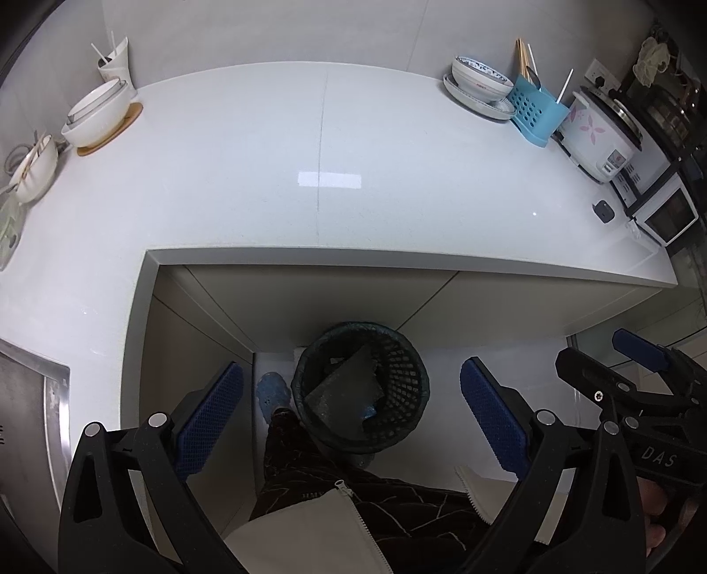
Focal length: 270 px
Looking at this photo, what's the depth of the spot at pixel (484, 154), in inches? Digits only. 15.6
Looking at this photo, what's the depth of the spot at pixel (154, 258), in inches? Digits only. 10.5
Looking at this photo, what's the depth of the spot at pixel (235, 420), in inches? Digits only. 27.1
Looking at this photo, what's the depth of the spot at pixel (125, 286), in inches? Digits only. 9.1
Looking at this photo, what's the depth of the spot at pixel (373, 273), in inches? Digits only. 15.0
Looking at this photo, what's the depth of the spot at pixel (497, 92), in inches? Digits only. 16.2
